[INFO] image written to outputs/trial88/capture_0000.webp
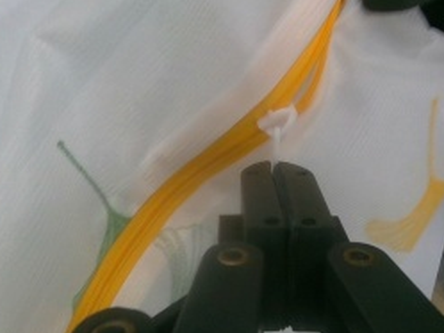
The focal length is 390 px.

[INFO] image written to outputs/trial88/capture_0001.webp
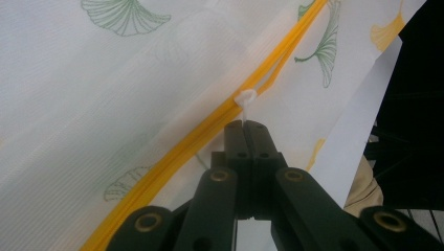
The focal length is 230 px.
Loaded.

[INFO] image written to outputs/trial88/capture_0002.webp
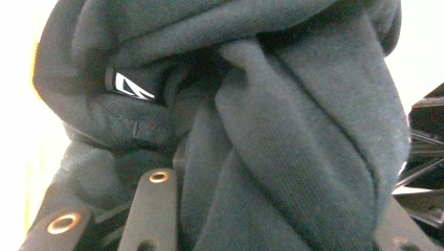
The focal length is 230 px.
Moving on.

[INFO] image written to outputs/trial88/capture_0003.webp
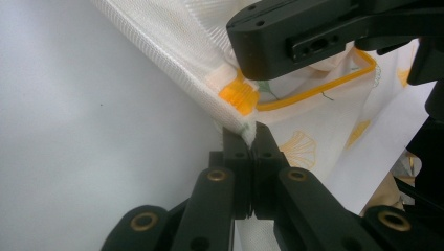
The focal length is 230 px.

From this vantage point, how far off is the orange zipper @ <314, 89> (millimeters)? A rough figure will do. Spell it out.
one hundred seventy-nine millimetres
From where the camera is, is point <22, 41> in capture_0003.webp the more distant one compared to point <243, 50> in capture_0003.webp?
yes
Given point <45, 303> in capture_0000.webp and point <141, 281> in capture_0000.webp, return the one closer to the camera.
point <45, 303> in capture_0000.webp
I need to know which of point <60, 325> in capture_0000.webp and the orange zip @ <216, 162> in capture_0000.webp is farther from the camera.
the orange zip @ <216, 162> in capture_0000.webp
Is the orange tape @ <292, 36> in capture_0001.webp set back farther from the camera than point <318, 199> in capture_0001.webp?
yes
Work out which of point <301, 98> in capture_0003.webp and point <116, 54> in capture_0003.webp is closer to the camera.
point <116, 54> in capture_0003.webp
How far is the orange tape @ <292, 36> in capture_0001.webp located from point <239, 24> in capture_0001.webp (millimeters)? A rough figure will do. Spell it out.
forty-nine millimetres
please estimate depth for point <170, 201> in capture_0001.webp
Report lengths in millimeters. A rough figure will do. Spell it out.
one hundred nine millimetres
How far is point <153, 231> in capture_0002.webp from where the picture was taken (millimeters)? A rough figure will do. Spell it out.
sixty millimetres
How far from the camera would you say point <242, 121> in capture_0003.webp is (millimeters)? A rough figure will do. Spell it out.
one hundred millimetres
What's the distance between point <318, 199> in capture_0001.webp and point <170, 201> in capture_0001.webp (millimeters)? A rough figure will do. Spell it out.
seventy-two millimetres
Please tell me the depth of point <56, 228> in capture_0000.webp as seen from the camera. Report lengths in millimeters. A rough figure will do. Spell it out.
one hundred nine millimetres
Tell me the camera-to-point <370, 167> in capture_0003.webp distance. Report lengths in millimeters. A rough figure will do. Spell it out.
two hundred twenty-three millimetres
